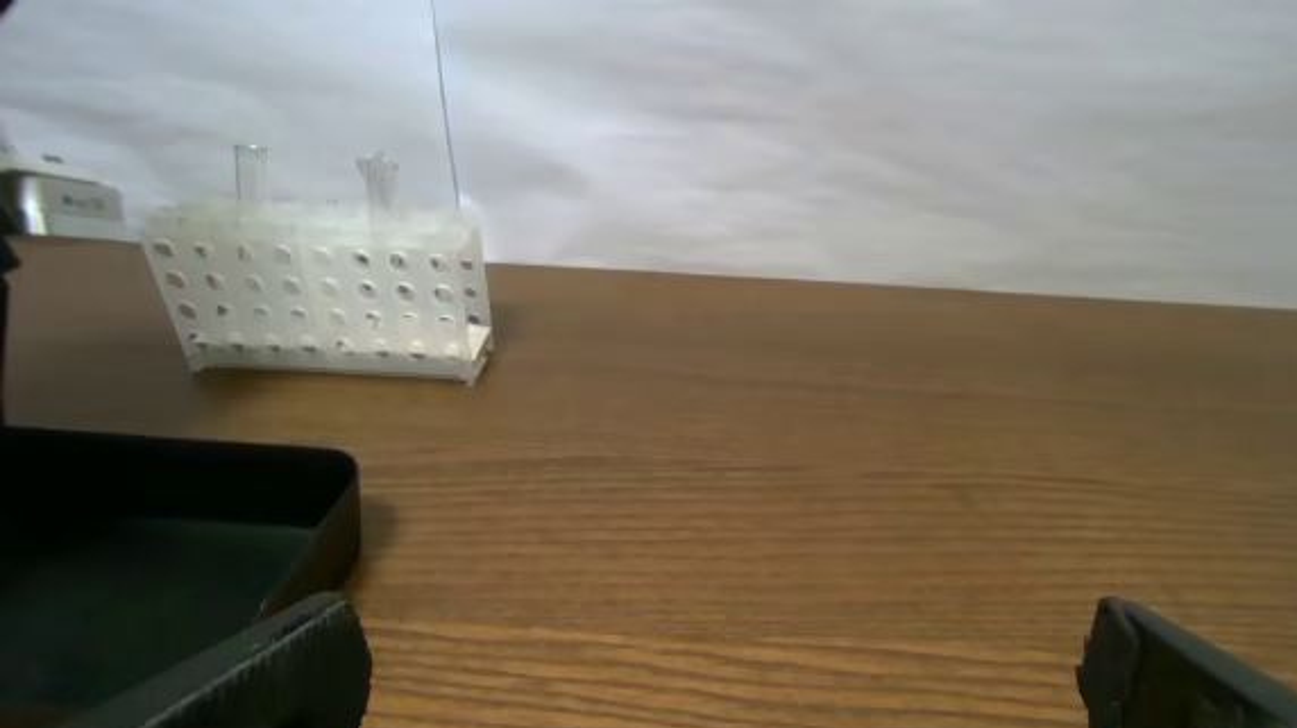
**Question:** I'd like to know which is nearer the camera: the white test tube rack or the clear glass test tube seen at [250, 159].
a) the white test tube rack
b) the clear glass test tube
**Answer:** a

